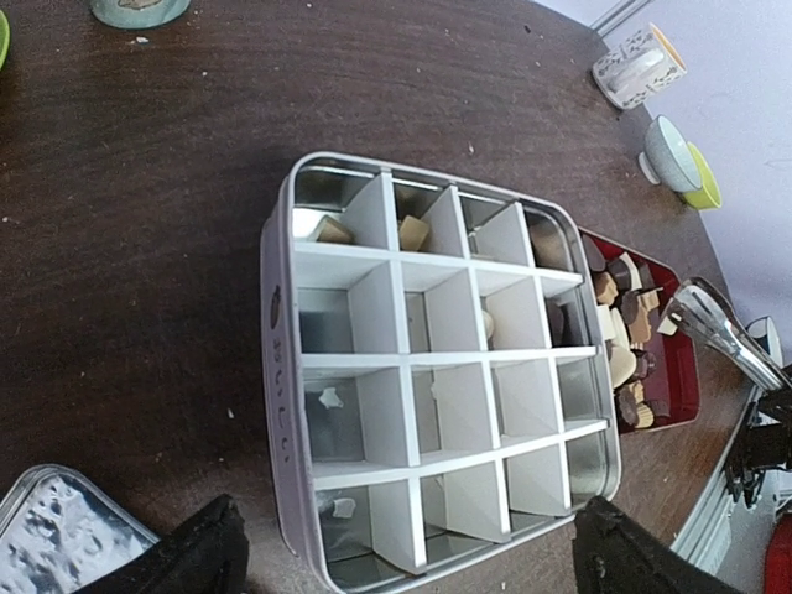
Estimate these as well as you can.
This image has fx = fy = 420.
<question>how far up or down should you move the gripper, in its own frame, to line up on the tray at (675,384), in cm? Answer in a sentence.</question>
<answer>The gripper's vertical error to the tray at (675,384), expressed in its own frame, is 13.7 centimeters down.</answer>
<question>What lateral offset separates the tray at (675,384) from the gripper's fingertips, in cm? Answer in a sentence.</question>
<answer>The off-center distance of the tray at (675,384) from the gripper centerline is 27.7 centimeters right.</answer>
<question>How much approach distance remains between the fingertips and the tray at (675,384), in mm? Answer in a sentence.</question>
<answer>Moving straight along its axis, the tool tip reaches the level of the tray at (675,384) after 244 millimeters.</answer>
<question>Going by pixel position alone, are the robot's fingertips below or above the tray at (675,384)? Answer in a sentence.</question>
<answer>The robot's fingertips appear below the tray at (675,384) in the picture.</answer>
